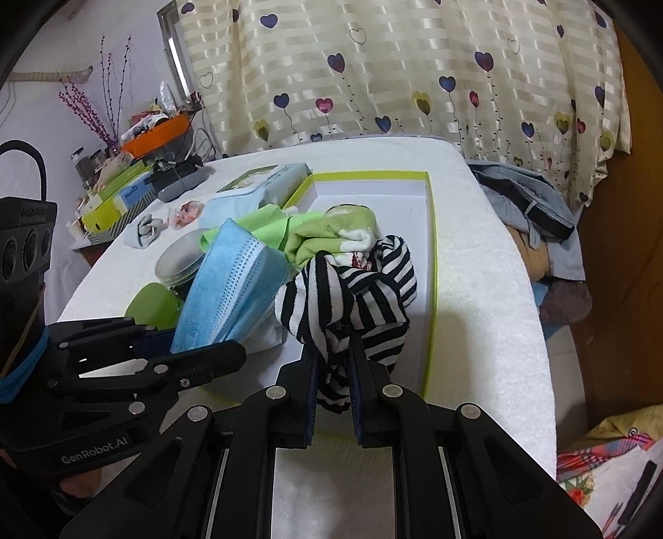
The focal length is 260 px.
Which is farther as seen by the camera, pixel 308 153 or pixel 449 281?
pixel 308 153

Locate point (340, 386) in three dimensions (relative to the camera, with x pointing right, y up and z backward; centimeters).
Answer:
(0.5, -5.2, -11.6)

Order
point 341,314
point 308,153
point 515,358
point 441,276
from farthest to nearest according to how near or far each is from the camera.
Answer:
1. point 308,153
2. point 441,276
3. point 515,358
4. point 341,314

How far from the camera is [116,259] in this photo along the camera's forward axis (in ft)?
1.263

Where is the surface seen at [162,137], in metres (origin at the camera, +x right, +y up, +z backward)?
(-0.588, 0.493, -0.649)

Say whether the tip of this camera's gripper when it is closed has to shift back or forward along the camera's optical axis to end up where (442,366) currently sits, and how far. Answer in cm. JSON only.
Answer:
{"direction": "forward", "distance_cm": 2.0}

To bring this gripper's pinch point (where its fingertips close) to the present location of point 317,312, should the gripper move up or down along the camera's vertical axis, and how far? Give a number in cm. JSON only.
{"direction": "up", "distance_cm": 2.2}

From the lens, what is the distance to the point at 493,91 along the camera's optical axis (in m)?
0.474

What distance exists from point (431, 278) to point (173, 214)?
1.406 ft

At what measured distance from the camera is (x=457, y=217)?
0.830ft

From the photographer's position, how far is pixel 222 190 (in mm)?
259

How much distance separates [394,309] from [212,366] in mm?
95

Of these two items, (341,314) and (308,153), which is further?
(308,153)

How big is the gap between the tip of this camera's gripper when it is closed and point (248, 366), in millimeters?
85

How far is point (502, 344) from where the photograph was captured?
14.7 cm

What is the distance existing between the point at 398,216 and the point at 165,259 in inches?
9.77

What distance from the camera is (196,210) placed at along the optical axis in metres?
0.389

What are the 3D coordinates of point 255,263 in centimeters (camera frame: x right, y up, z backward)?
(-3.5, 0.7, -11.8)

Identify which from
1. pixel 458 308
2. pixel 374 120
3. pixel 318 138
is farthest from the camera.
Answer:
pixel 318 138

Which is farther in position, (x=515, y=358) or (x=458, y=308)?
(x=458, y=308)

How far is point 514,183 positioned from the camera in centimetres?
44.3

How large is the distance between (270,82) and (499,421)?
2.703ft

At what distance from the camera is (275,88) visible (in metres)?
0.567

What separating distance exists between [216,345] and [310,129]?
72.2 centimetres

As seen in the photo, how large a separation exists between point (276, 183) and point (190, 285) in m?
0.142

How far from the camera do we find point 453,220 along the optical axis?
9.84 inches

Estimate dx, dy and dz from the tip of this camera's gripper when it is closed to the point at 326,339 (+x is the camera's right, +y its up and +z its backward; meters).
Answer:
(-0.003, 0.009, 0.018)
